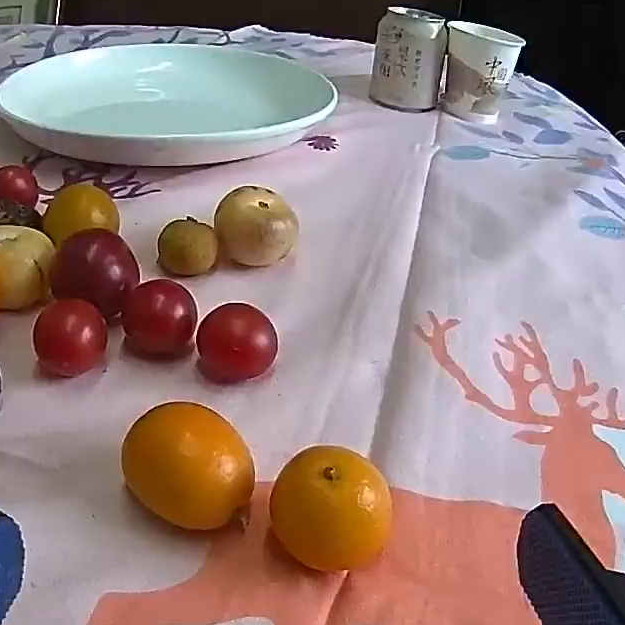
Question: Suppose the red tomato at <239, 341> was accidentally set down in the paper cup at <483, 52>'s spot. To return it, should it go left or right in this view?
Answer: Left.

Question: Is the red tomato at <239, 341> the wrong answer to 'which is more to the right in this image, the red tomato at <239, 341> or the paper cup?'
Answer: Yes.

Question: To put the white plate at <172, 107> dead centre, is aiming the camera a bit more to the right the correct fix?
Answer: No.

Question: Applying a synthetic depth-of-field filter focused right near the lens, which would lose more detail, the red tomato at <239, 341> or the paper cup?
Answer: The paper cup.

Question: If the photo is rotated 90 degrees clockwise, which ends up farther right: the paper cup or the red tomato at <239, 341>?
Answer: The paper cup.

